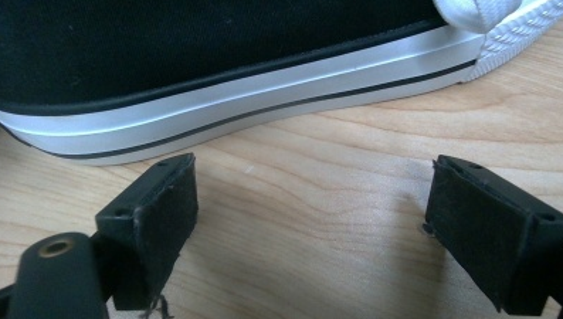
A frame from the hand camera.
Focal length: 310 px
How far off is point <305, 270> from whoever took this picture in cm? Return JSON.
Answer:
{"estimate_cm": 9.5}
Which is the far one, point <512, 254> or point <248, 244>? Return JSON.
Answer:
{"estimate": "point <248, 244>"}
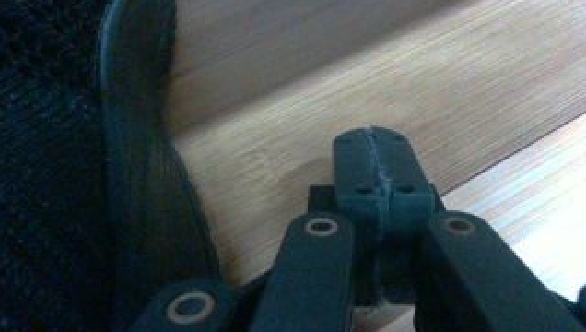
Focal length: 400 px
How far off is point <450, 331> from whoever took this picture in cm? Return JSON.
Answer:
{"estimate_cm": 6.1}
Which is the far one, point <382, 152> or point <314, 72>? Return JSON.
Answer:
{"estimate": "point <314, 72>"}
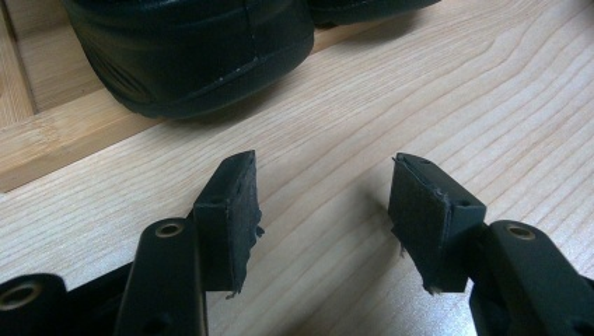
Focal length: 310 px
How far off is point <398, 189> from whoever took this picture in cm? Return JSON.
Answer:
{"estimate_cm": 8.8}
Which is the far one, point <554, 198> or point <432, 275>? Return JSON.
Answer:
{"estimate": "point <554, 198>"}
